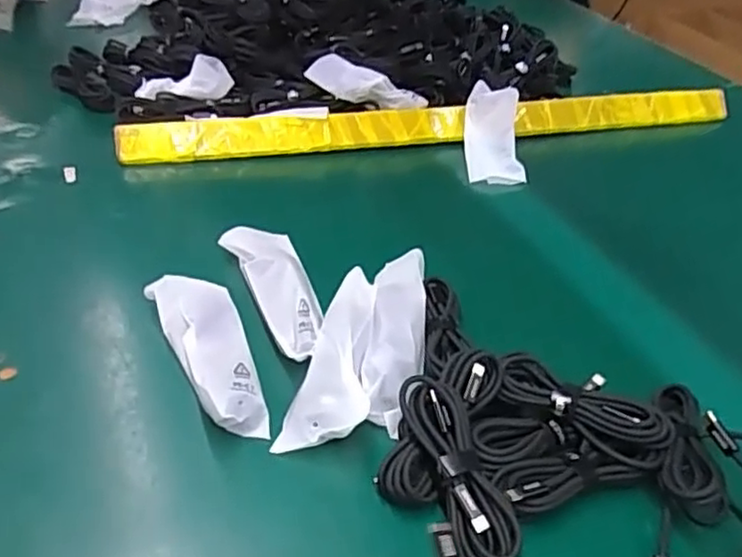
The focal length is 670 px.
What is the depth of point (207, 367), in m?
0.441
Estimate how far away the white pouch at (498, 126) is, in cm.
74.7
